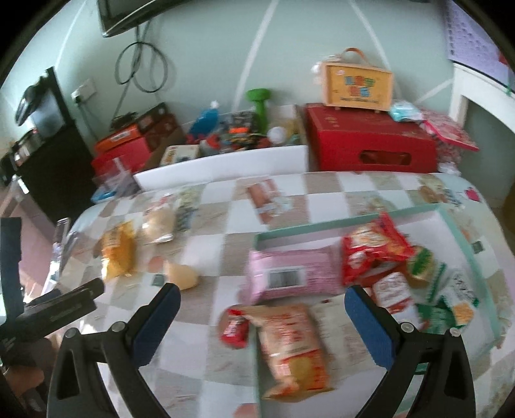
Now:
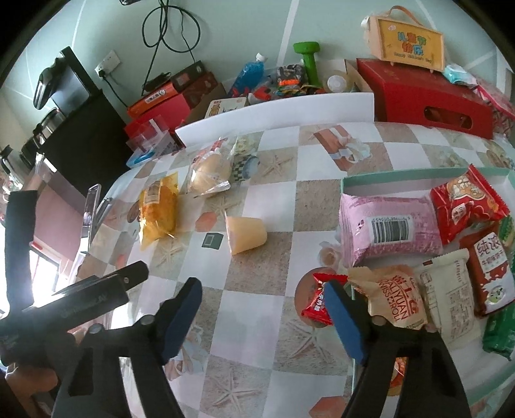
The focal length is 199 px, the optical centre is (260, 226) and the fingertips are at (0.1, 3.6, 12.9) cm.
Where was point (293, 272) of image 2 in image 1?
[216, 307]
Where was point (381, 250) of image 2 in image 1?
[276, 293]
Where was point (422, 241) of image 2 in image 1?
[316, 285]
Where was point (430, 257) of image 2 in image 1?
[330, 296]
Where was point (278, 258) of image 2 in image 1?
[206, 297]
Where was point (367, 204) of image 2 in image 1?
[267, 259]
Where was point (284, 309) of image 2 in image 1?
[208, 335]
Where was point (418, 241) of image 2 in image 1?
[313, 285]
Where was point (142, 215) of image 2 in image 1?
[105, 256]
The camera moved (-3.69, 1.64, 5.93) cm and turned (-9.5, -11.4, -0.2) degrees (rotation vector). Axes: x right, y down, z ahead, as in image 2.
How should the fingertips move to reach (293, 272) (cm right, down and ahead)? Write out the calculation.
Match in image 1: (216, 307)
Lens distortion: too large to triangulate
Depth by eye: about 17.6 cm
Right of the camera = (x - centre x) * depth / focal length = (293 - 260) * 17.6 / 199 = 2.9 cm
Down from the camera = (y - centre y) * depth / focal length = (272 - 226) * 17.6 / 199 = 4.1 cm
Offset = (right, down, depth) - fingertips = (2.9, 4.1, 17.6) - (0.1, 3.6, 12.9) = (2.8, 0.5, 4.7) cm
Between the fingers? no
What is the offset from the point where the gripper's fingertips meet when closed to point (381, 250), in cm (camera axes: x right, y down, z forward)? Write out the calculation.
Match in image 1: (276, 293)
Lens distortion: too large to triangulate
Depth by eye: about 12.5 cm
Right of the camera: about 8.8 cm
Down from the camera: about 1.7 cm
Offset = (right, down, depth) - fingertips = (8.8, 1.7, 12.5) - (0.1, 3.6, 12.9) = (8.7, -1.9, -0.4) cm
Between the fingers? no
